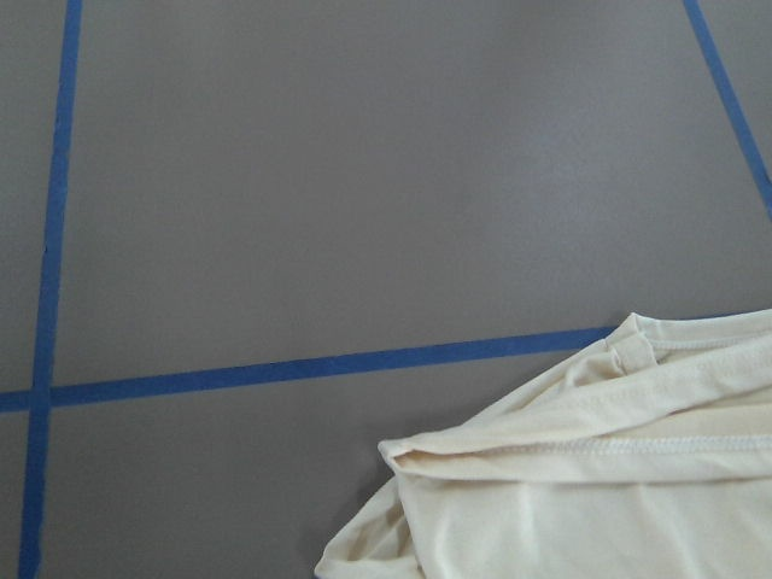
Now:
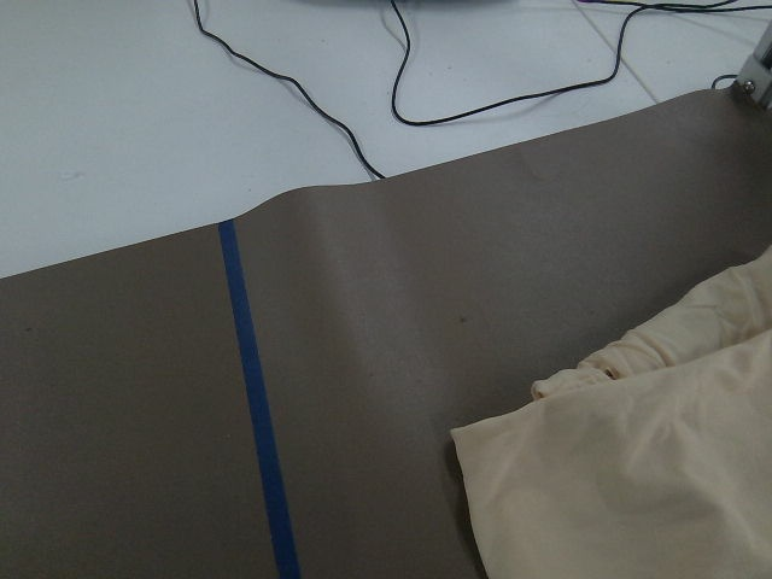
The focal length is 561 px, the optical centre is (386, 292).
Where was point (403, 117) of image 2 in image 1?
out of view
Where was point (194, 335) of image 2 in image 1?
out of view
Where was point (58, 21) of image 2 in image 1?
out of view
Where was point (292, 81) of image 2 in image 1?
out of view
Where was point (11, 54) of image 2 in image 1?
out of view
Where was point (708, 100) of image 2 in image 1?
out of view
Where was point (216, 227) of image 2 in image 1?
out of view
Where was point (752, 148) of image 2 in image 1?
out of view
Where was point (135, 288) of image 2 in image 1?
out of view
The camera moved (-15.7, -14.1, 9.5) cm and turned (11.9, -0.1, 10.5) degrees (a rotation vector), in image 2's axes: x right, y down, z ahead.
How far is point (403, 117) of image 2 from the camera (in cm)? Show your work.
In image 1: out of view, so can't triangulate
Depth ≈ 55.8 cm
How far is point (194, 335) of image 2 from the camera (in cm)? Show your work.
In image 1: out of view, so can't triangulate
Depth ≈ 32.1 cm
